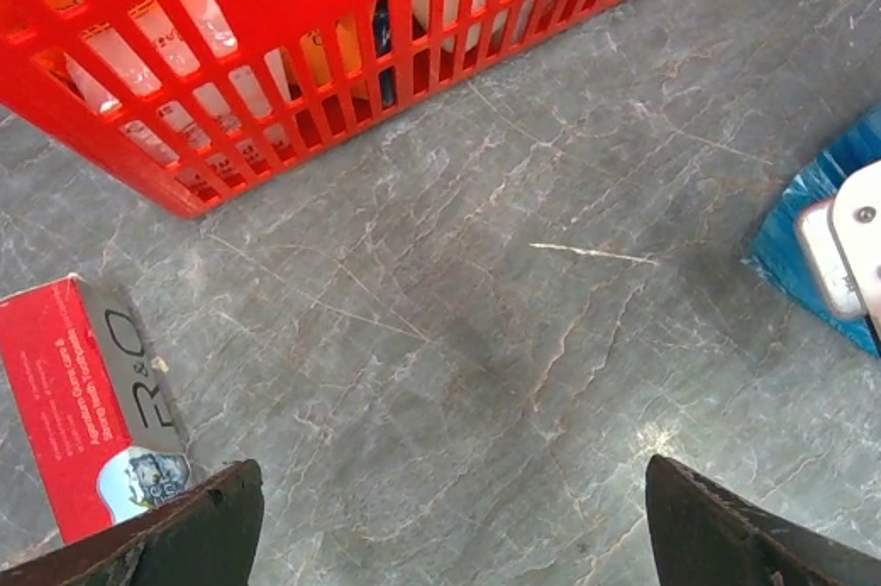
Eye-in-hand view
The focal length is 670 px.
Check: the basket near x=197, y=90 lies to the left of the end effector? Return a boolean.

True

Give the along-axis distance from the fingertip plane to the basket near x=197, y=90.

16.4 centimetres.

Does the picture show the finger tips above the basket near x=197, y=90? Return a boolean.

False.

